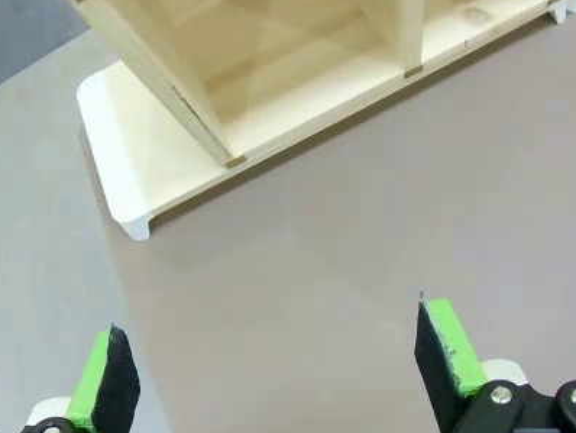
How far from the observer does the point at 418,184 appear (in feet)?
1.686

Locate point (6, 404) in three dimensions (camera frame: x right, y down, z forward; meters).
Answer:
(-0.836, 0.595, 1.370)

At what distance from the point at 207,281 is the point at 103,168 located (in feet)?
0.531

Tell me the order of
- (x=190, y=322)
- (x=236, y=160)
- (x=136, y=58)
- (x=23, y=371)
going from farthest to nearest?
(x=23, y=371), (x=190, y=322), (x=236, y=160), (x=136, y=58)

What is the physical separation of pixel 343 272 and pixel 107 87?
0.329 meters

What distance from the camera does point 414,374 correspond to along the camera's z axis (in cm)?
47.1

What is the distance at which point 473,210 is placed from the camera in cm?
49.7

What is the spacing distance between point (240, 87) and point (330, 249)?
18.1cm

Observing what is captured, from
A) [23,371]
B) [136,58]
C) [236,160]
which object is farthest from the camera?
[23,371]

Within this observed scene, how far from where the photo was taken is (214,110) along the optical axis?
0.498 metres

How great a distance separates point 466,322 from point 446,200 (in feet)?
0.392

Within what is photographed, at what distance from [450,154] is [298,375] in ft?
0.868

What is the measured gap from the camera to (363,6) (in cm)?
49.0

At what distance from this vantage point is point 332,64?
49.0cm

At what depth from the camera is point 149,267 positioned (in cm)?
54.6

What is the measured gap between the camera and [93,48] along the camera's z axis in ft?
5.312

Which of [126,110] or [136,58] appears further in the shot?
[126,110]

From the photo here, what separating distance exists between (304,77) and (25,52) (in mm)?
1612

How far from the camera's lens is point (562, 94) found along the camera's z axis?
1.660 ft

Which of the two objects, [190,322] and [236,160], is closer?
[236,160]

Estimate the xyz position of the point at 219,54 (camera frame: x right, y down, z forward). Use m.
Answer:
(-0.068, -0.166, 0.515)

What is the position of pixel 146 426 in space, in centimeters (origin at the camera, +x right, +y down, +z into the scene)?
(-33.2, 52.2, 118.9)

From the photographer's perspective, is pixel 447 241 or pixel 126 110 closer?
pixel 447 241
